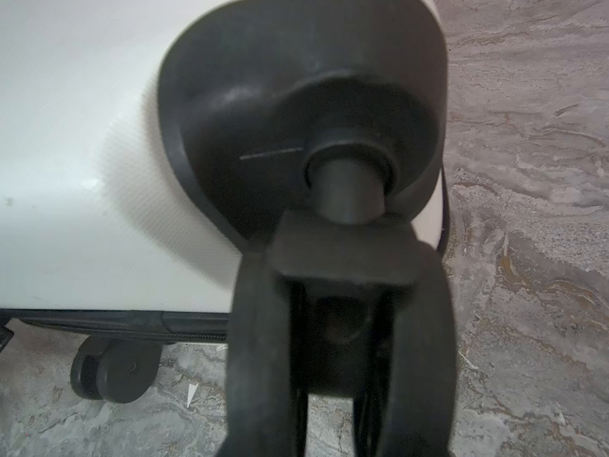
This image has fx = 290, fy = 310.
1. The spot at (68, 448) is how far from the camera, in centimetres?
approx. 30.2 cm
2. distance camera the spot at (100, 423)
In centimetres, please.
approx. 30.2 cm
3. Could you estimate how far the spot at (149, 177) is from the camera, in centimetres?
approx. 8.4 cm
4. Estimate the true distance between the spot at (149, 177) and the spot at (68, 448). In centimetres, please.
approx. 36.2 cm
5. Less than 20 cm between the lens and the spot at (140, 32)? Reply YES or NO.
YES
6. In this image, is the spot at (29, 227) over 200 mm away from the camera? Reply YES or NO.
NO
